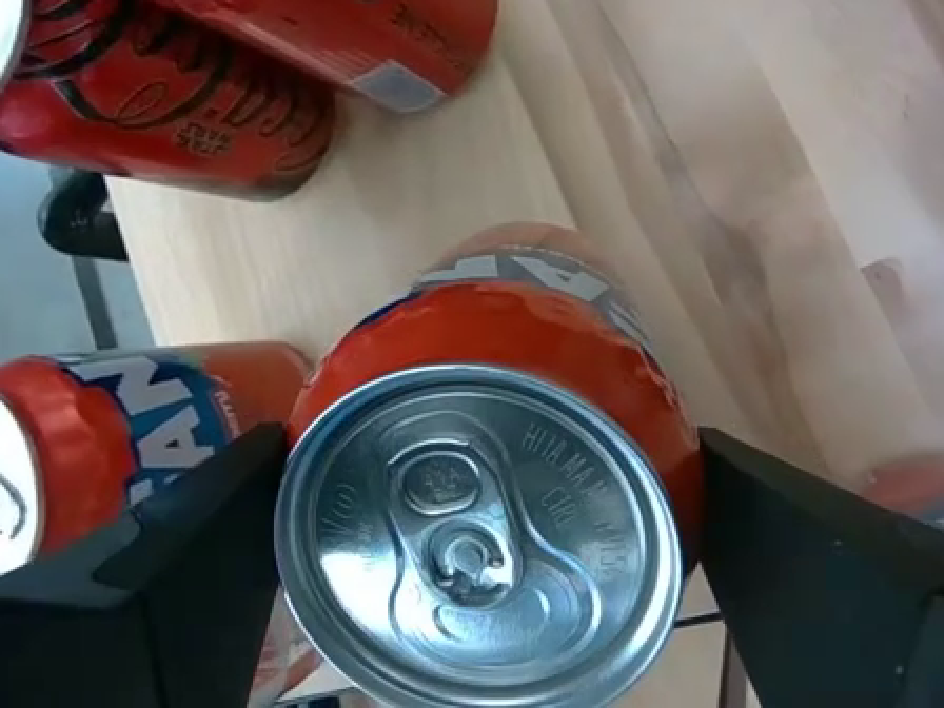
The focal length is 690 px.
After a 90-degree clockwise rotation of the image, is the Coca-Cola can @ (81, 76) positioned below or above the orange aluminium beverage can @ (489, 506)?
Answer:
above
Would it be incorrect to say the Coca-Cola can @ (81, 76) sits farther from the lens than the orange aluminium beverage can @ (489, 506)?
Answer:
no
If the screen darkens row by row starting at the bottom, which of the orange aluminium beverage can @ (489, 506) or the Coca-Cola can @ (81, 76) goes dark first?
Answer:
the orange aluminium beverage can
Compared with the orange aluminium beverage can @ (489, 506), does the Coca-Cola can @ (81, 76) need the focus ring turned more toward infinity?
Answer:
yes
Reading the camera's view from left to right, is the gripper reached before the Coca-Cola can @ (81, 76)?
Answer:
no
